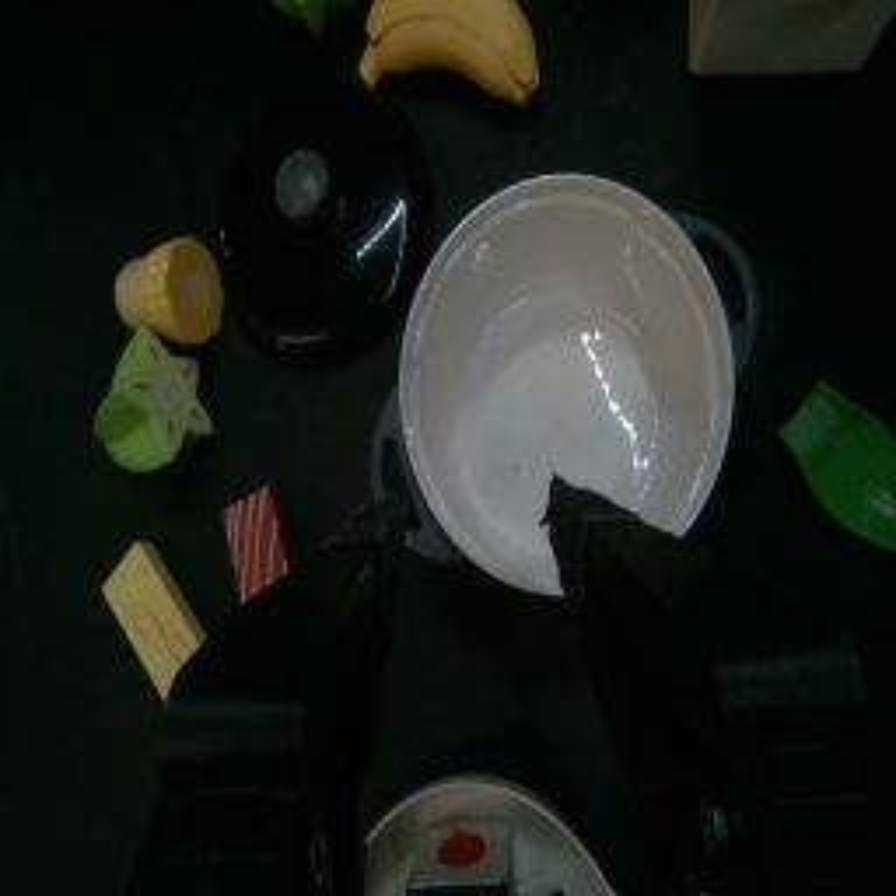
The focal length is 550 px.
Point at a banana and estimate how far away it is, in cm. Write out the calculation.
Position in the image: (449, 43)
Endpoints: (365, 52), (537, 52)
Apparent size = 537 − 365 = 172 px
Actual size ≈ 8.9 cm
Distance from the camera = focal length × actual size ÷ apparent size = 550 × 8.9 ÷ 172 = 28.5 cm
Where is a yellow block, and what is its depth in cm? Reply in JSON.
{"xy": [148, 614], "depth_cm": 25.5}
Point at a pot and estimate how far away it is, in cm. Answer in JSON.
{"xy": [561, 393], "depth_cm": 25.1}
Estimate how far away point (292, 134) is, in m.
0.28
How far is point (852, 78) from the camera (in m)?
0.26
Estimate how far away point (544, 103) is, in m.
0.28
